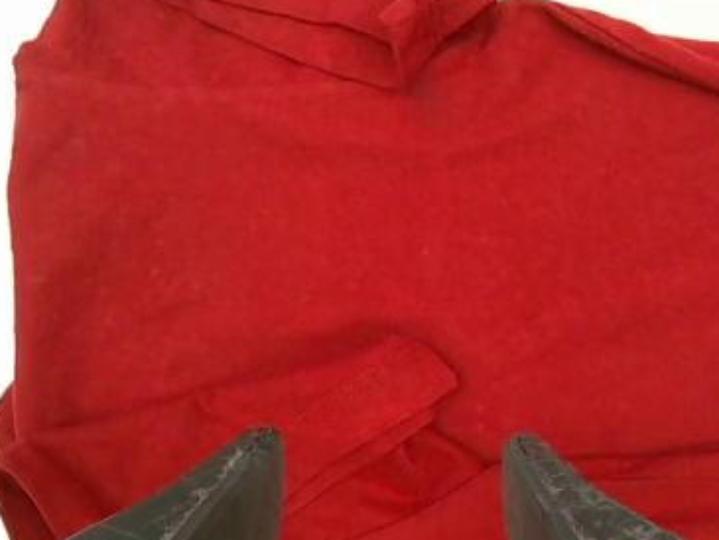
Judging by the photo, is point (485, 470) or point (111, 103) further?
point (111, 103)

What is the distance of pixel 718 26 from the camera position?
317mm

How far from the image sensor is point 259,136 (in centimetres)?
33.7

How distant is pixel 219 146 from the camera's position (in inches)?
13.31

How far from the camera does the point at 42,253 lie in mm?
327

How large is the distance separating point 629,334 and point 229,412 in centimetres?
16.5

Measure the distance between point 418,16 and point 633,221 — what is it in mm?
117

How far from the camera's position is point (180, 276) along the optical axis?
13.02 inches

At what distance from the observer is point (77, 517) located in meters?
0.294

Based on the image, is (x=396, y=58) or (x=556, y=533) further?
(x=396, y=58)

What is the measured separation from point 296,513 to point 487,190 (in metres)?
0.154

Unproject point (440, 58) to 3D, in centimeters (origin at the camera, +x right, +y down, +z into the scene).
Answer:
(3.4, -8.7, 33.0)

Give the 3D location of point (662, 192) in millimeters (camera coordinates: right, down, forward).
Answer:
(124, -32, 310)

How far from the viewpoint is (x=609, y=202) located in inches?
12.31

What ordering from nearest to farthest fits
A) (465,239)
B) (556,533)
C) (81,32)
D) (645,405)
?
(556,533), (645,405), (465,239), (81,32)

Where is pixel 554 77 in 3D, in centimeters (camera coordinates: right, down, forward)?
(8.1, -7.9, 32.4)

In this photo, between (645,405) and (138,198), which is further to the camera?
(138,198)

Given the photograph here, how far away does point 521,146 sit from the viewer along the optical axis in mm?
322

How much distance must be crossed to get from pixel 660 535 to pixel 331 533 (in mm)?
240

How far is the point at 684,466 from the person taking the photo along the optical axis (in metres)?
0.289

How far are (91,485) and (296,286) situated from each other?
11.4 centimetres

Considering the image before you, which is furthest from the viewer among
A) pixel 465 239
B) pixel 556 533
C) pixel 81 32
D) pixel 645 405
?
pixel 81 32

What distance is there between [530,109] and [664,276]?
0.088m
